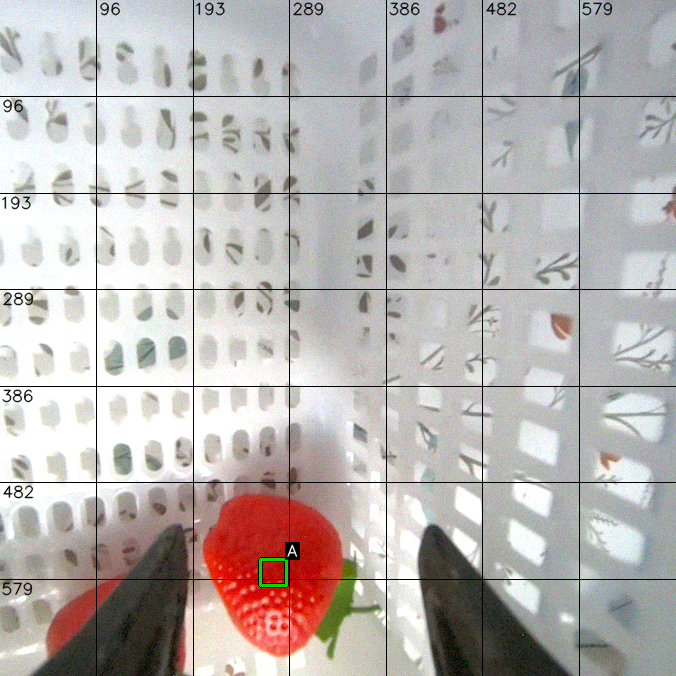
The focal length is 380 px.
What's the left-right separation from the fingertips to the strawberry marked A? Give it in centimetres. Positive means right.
-1.1
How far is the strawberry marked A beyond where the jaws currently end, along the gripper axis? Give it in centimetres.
0.9
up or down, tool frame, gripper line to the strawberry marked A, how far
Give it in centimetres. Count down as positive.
+2.3
